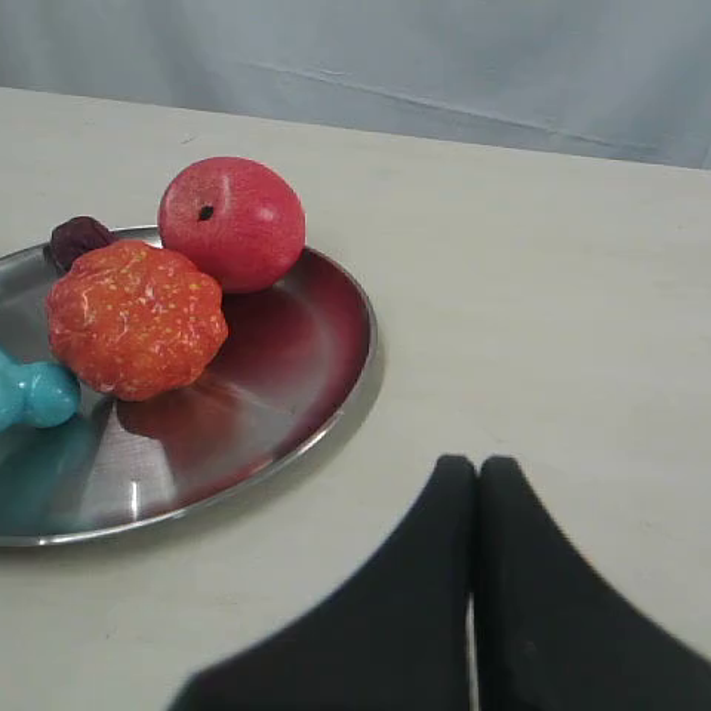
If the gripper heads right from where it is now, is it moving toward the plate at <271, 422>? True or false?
false

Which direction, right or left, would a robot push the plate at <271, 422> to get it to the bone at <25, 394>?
left

